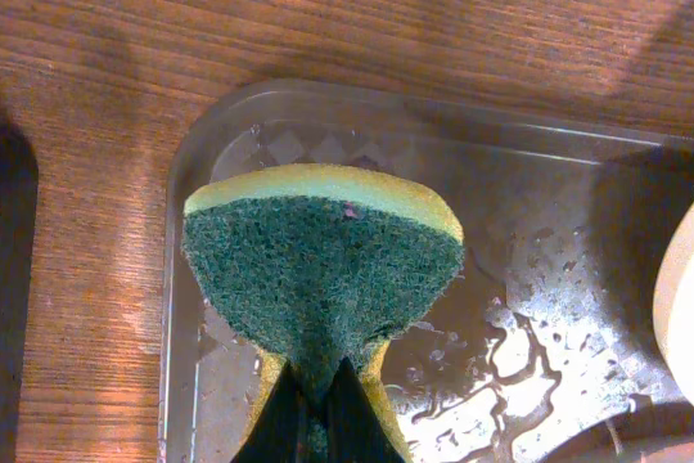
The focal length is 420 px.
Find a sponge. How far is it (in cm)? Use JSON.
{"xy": [323, 245], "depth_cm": 7.6}
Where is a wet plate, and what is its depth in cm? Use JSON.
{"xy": [528, 360], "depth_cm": 21.7}
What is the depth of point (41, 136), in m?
0.169
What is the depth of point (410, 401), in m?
0.216
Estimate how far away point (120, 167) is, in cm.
17.5
